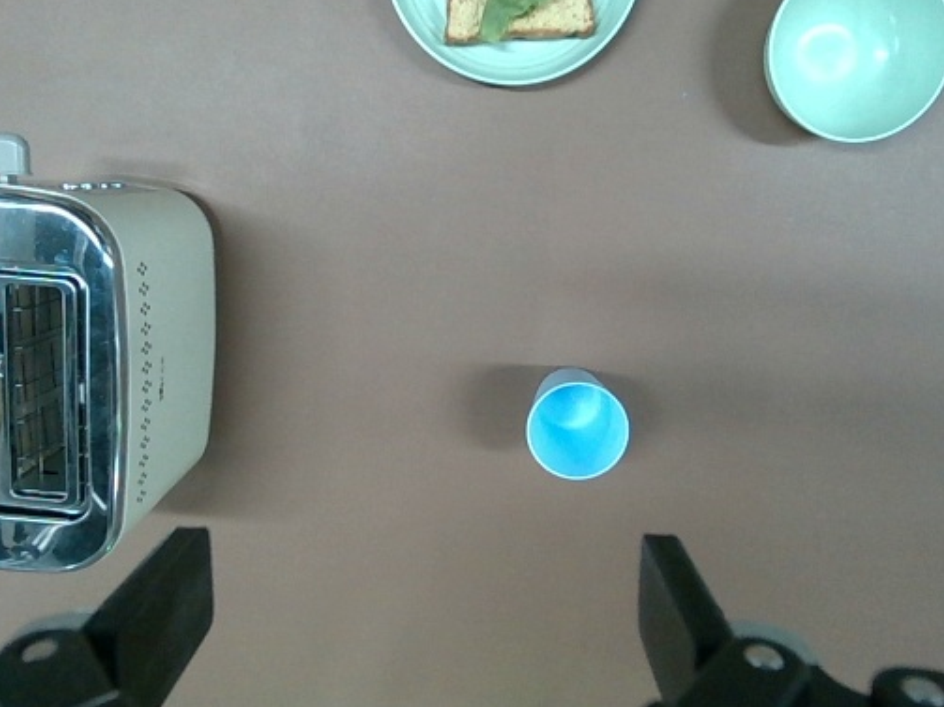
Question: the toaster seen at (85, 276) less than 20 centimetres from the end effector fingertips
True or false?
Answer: false

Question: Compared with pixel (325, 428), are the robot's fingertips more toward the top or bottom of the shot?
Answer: bottom

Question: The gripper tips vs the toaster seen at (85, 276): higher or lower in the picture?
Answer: lower

